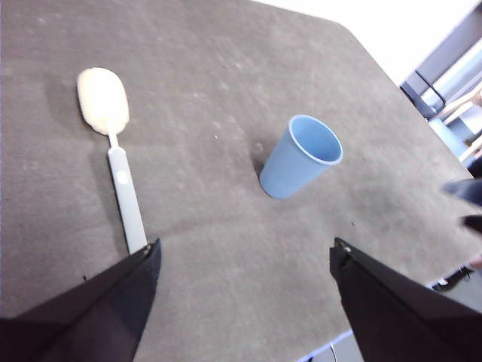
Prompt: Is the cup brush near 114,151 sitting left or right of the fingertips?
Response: left

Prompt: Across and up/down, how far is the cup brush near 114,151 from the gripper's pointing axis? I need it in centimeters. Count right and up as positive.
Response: -15.4, -3.5

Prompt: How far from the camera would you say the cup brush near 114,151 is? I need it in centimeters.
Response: 39.8

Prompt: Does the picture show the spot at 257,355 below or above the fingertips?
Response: below

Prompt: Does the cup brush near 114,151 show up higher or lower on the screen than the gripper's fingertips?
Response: higher

